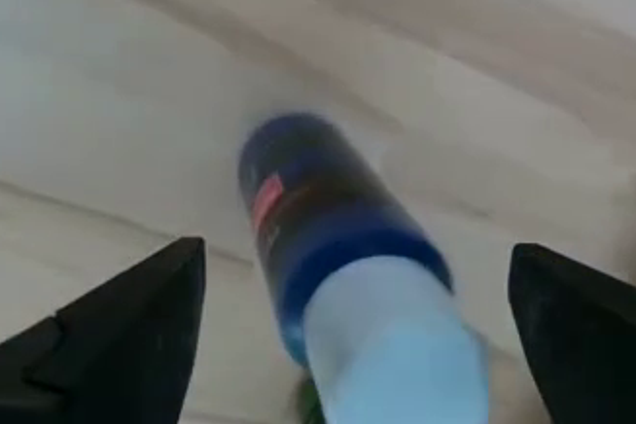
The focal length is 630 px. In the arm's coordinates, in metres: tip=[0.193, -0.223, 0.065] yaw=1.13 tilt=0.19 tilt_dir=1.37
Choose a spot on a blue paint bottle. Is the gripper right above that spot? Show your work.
Blue paint bottle: at (351, 282)
Spot straight below the gripper: (365, 267)
Gap right in the image ~ -0.004 m
Gap up in the image ~ 0.001 m
Image right, in the arm's axes = (cos(yaw), sin(yaw)) = (cos(1.13), sin(1.13)) = (0.427, 0.904)
Image up, in the arm's axes = (-sin(yaw), cos(yaw)) = (-0.904, 0.427)
Move = gap right * image right + gap up * image up = -0.004 * (0.427, 0.904) + 0.001 * (-0.904, 0.427) = (-0.003, -0.003) m
Goal = tip + move = (0.193, -0.223) + (-0.003, -0.003) = (0.190, -0.226) m
Distance to move = sqrt((-0.003)**2 + (-0.003)**2) = 0.004 m
Lined up (within 0.02 m)? 0.004 < 0.02, so yes
